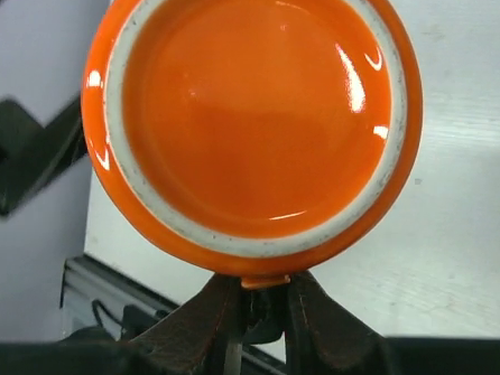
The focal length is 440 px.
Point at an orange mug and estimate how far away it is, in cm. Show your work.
Pixel: (251, 94)
Edges: (83, 115), (422, 115)
Size in the image = 422 - 83 = 339 px
Actual size: about 8.0 cm
Distance from the camera = focal length * actual size / size in the image = 440 * 8.0 / 339 = 10.4 cm
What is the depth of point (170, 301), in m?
0.606
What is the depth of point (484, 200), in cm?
35.5
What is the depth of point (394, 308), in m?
0.405
